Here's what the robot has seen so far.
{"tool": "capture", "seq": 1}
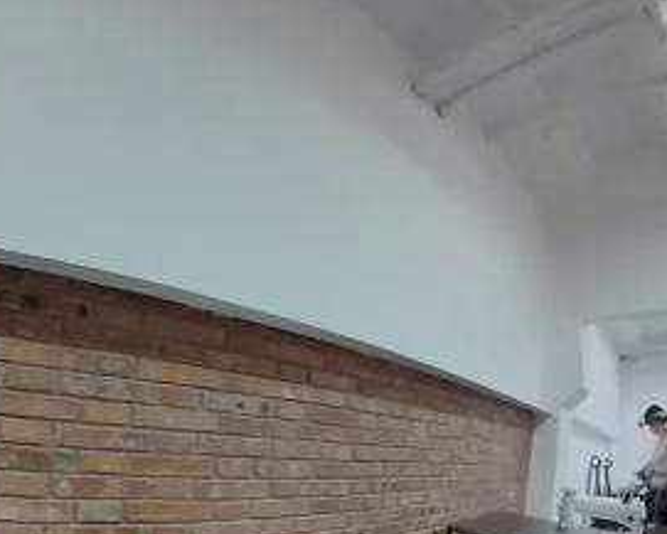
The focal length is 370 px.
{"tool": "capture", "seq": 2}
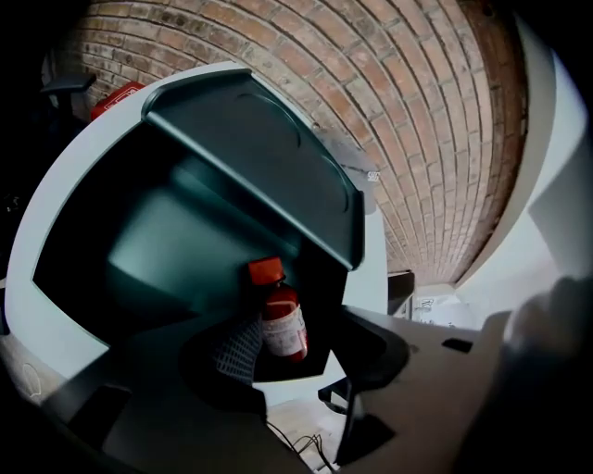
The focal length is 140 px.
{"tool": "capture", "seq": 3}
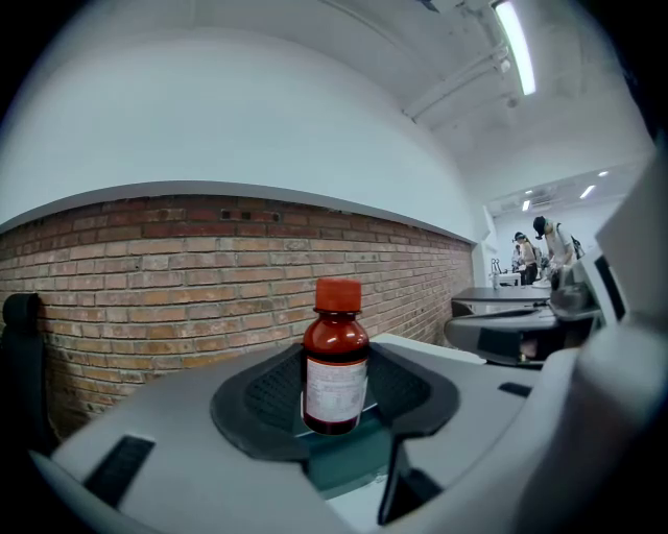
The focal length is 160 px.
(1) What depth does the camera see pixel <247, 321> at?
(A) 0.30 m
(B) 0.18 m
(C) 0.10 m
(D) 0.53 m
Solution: D
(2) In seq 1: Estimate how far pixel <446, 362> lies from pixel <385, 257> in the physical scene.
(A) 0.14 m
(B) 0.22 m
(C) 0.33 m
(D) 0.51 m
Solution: D
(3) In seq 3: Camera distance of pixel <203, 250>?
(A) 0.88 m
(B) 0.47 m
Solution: B
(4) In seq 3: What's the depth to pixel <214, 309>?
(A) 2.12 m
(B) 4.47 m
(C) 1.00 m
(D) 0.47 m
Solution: D
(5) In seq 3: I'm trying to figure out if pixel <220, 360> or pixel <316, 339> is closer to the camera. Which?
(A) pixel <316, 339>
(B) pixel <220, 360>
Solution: A
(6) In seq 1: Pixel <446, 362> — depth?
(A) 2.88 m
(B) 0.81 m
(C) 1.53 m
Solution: C
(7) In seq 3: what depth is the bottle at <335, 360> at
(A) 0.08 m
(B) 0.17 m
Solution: A
